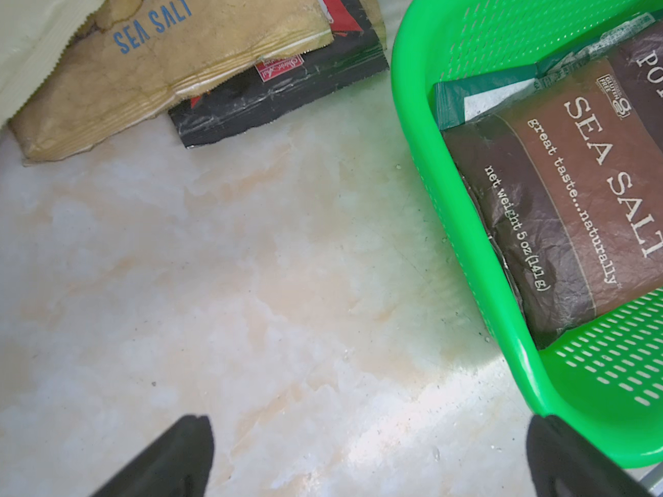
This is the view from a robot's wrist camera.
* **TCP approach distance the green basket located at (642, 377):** 3.4in
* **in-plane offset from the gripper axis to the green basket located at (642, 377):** right: 6.7in, down: 3.1in
